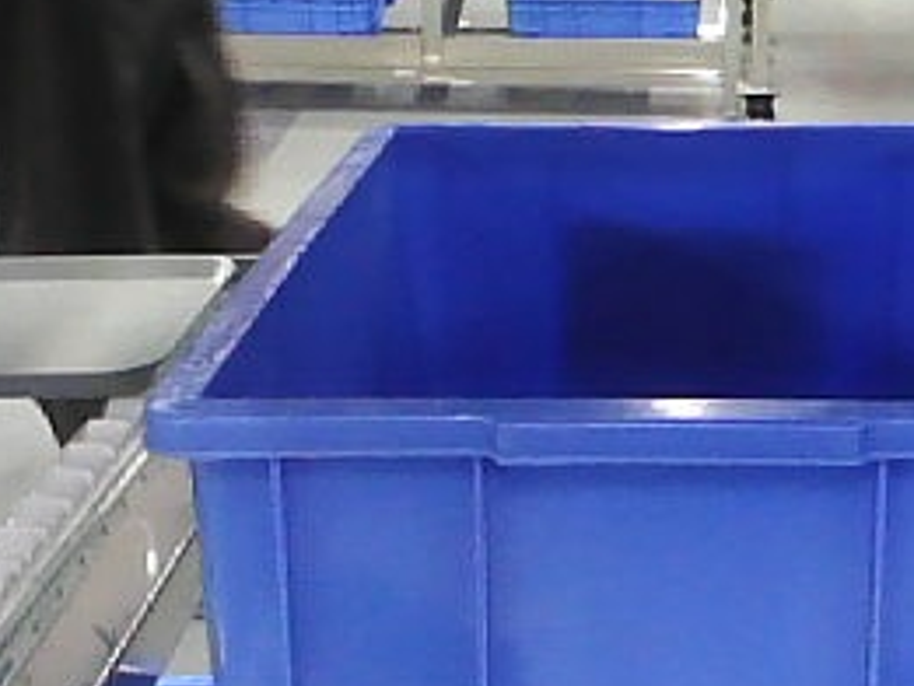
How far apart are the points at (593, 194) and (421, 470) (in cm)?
45.5
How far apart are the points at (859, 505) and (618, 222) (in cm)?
46.0
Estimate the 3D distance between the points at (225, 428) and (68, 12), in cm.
131.5
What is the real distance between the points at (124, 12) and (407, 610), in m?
1.320
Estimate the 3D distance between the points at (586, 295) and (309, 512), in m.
0.458
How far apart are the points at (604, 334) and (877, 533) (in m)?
0.469
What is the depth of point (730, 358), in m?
1.039
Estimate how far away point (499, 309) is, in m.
1.032
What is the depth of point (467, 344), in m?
1.034
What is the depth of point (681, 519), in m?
0.590
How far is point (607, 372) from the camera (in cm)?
104.1
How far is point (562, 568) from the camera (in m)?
0.594
